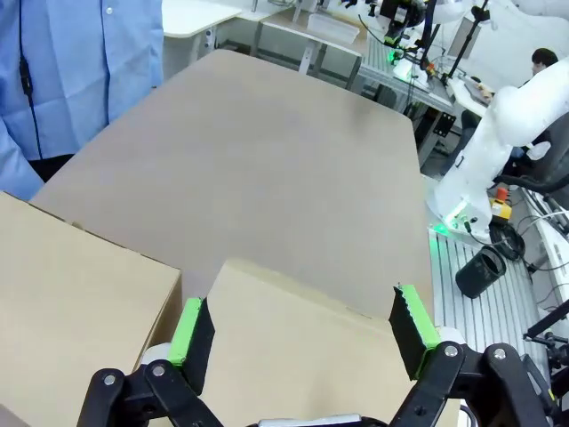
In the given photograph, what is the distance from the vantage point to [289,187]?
47.5 centimetres

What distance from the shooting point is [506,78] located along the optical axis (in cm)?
214.5

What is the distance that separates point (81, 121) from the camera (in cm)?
49.5

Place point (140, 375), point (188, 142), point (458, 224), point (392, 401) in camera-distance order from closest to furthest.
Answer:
point (140, 375) → point (392, 401) → point (188, 142) → point (458, 224)

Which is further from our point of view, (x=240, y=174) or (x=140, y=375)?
(x=240, y=174)

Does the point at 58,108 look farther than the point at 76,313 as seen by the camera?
Yes

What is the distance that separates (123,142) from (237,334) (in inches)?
15.67

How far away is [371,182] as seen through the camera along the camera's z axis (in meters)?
0.516

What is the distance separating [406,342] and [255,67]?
80.1cm

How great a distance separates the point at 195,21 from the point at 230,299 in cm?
128.6

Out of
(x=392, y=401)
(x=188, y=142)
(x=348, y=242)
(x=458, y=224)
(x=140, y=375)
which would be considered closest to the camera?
(x=140, y=375)

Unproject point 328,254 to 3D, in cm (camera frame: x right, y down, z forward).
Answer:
(5.6, 4.6, 40.2)

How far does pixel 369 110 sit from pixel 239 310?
23.20 inches

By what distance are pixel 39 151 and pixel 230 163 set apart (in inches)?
13.87

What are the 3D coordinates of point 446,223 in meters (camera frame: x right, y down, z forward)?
(0.378, 0.013, 0.688)

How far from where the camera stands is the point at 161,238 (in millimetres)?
375

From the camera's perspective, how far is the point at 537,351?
479 mm

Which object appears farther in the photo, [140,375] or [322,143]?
[322,143]

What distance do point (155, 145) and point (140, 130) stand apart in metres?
0.061

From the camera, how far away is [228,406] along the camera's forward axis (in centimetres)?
21.7

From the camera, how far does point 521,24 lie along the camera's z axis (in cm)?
179.7

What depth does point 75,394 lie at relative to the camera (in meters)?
0.165

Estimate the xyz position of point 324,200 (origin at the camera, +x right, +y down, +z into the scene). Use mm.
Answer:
(59, -26, 467)
